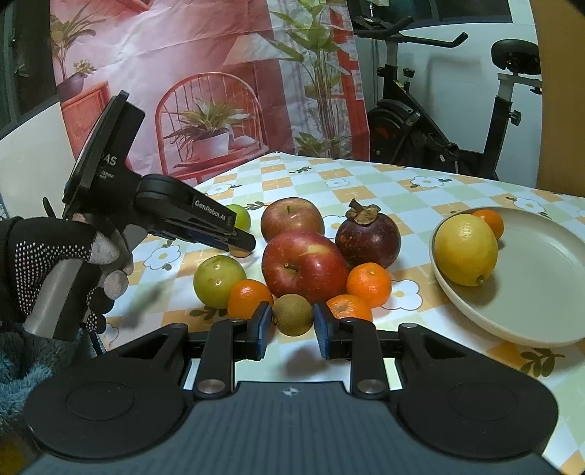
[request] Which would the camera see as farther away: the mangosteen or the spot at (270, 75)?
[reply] The spot at (270, 75).
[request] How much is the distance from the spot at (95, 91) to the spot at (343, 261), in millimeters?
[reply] 993 mm.
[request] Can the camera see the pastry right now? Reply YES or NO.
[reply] NO.
